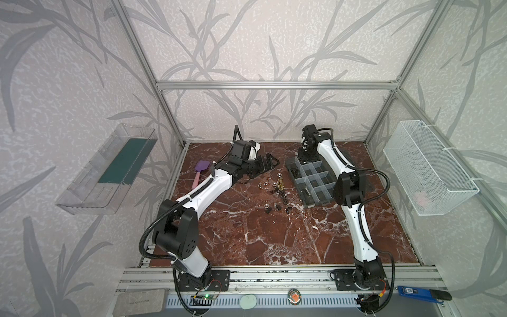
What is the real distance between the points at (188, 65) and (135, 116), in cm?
33.1
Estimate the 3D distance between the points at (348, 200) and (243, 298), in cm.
51.6
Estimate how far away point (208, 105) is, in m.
1.083
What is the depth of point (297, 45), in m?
0.854
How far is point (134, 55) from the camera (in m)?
0.834
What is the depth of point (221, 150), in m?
1.198
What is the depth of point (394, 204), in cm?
102.1
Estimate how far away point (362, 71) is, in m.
0.943
